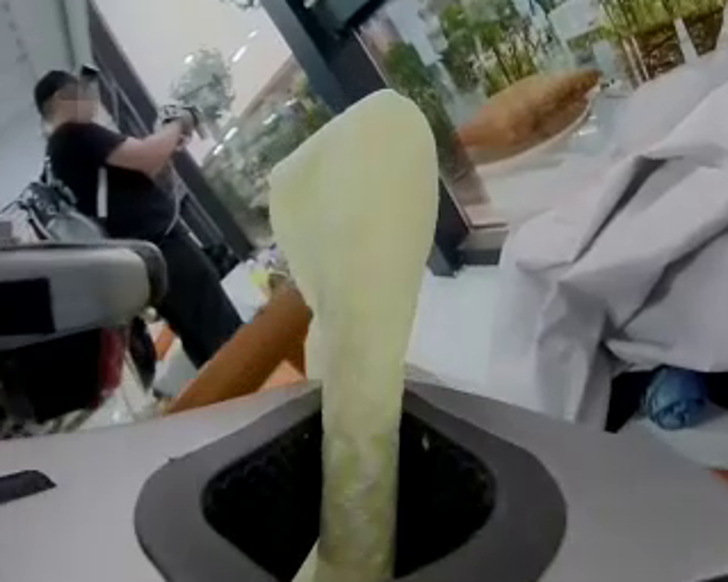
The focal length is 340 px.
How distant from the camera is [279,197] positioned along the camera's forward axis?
4.49 inches

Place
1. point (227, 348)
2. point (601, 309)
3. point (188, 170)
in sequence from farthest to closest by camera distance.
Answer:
point (188, 170) → point (601, 309) → point (227, 348)

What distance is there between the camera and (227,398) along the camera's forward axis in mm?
154

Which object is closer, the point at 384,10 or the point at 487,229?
the point at 384,10

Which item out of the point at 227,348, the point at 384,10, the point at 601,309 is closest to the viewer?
the point at 227,348

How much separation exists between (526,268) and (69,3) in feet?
8.78

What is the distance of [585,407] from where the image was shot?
1.262 feet

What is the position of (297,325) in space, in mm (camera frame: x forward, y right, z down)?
(173, -33, 18)

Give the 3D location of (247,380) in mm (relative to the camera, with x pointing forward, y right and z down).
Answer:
(160, -54, 43)

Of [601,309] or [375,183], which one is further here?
[601,309]

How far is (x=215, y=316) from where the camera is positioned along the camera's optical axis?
3.522 feet

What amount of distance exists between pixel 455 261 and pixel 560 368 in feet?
1.47

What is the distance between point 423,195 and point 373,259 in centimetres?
2.3

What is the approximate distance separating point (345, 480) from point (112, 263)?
99mm

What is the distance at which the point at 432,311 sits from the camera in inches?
31.35

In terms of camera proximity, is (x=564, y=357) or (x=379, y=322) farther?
(x=564, y=357)

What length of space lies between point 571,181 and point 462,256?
308 millimetres

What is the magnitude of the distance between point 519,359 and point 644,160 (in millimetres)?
346

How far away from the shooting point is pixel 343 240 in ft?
0.30

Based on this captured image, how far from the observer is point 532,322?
537 mm

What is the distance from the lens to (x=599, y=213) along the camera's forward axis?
1.486ft

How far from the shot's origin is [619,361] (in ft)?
1.28

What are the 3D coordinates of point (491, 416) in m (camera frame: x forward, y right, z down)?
(0.087, 0.032, 0.033)
